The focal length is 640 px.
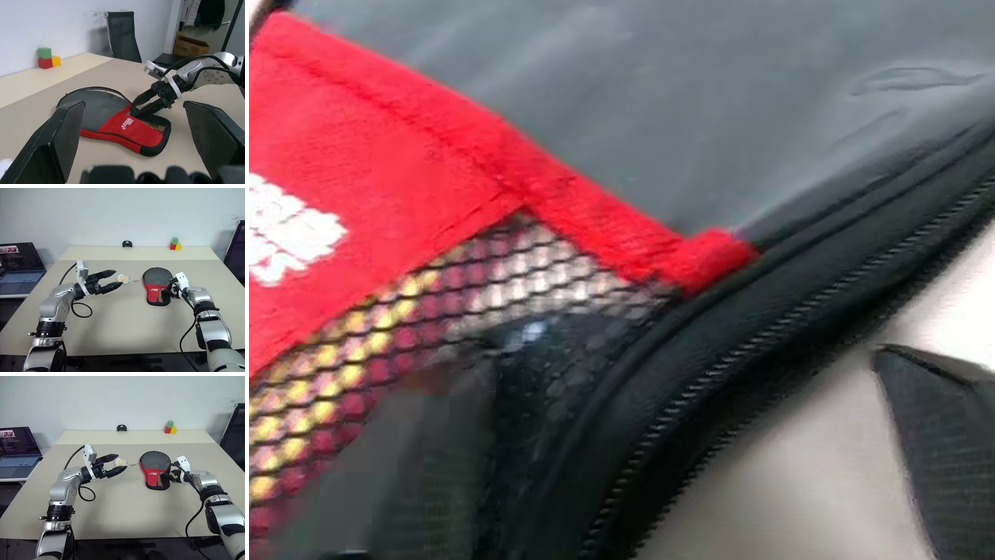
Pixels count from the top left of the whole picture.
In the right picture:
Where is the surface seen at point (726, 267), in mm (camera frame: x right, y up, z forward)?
(16, 2, 100)

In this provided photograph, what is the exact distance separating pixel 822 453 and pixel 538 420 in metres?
0.049

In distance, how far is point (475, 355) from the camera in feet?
0.310

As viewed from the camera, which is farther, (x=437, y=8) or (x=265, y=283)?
(x=437, y=8)

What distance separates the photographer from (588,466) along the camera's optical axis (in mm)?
94

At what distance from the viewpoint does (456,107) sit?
0.383ft

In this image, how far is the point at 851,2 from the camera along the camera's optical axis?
0.133m

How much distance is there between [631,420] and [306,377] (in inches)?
1.95

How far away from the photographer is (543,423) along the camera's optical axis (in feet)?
0.308

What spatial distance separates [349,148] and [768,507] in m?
0.096

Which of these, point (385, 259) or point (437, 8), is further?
point (437, 8)

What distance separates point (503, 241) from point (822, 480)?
66 millimetres

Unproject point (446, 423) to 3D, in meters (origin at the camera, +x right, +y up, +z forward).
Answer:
(-0.021, -0.018, 0.077)

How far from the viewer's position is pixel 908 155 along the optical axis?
0.367 feet

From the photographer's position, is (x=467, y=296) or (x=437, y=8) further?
(x=437, y=8)

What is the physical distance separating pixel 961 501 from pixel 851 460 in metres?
0.029

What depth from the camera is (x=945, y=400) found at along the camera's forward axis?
8.1cm

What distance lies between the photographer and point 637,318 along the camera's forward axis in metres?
0.098

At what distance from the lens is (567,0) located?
137mm

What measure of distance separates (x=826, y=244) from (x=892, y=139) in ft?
0.083

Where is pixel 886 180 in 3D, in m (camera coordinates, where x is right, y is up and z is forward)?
(0.045, 0.017, 0.110)
